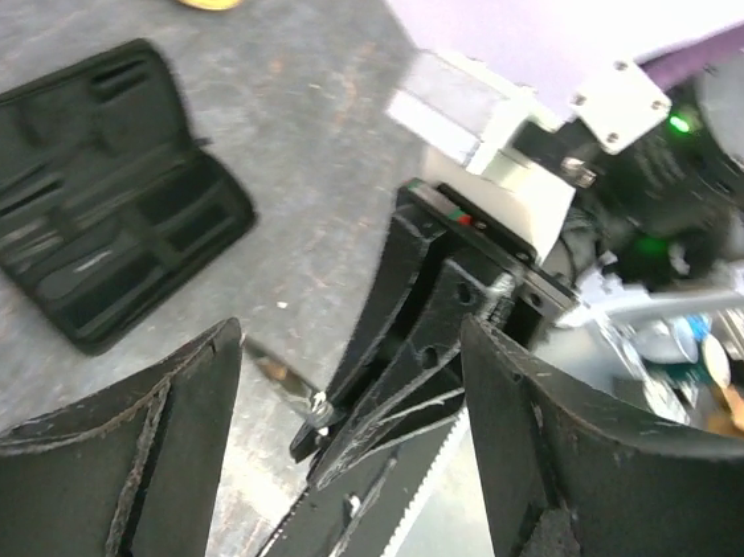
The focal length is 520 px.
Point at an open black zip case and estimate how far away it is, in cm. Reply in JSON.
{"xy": [82, 203], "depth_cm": 44.6}
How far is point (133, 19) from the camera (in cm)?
52.9
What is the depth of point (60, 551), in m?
0.06
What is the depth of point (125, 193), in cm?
47.2
